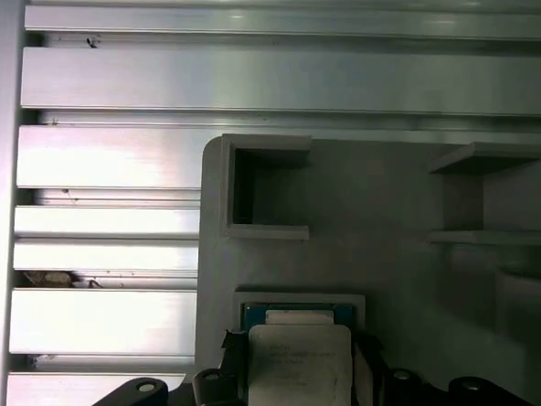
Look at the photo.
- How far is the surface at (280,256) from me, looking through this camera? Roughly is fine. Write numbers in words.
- Seven inches.
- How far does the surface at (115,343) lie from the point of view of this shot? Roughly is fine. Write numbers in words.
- Seven inches.
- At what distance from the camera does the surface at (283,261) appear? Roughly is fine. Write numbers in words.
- Seven inches.
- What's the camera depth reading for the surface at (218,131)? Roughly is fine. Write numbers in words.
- Seven inches.
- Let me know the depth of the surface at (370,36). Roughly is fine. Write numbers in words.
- Seven inches.
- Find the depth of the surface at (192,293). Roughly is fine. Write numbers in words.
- Seven inches.
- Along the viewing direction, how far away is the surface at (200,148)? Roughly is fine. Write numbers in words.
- Seven inches.
